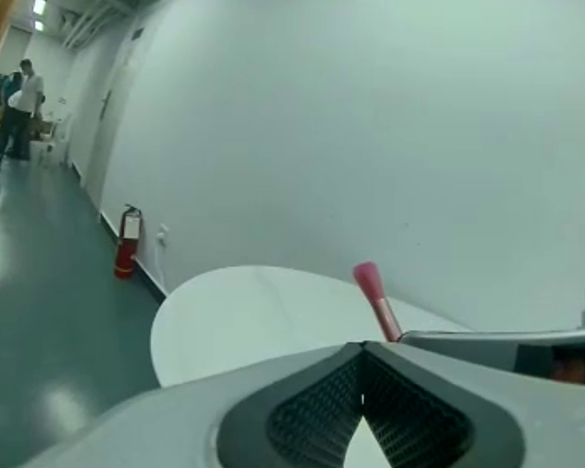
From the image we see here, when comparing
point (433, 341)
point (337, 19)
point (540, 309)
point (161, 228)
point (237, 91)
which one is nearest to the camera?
point (433, 341)

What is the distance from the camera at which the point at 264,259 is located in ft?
3.266

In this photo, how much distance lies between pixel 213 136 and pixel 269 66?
417 millimetres

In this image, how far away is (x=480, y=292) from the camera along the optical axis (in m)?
0.555

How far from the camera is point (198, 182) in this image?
4.112ft

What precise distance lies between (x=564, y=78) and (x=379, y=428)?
939mm

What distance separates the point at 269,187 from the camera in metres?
0.982

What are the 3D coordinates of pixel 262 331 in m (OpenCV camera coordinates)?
(-0.055, 0.164, 0.429)

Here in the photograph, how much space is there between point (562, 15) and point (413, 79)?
0.586m

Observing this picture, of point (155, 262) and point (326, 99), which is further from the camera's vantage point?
point (155, 262)

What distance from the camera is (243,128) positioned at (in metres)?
1.077

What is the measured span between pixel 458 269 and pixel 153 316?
4.990 feet

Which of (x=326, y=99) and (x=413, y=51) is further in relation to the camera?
(x=326, y=99)

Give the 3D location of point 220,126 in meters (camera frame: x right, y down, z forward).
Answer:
(-0.357, -0.498, 1.177)

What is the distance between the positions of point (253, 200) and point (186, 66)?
1.126m

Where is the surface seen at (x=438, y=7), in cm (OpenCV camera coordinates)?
(44.8, -79.8, 58.6)

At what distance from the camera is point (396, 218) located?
69.6cm

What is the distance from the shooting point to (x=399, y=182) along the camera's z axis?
2.256ft

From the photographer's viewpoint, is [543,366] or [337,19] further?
[337,19]

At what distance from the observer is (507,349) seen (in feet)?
0.239

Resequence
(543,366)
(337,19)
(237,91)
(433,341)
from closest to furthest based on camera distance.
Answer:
(543,366) → (433,341) → (337,19) → (237,91)

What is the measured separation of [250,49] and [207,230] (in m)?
0.887

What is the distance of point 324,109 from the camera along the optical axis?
84.3cm
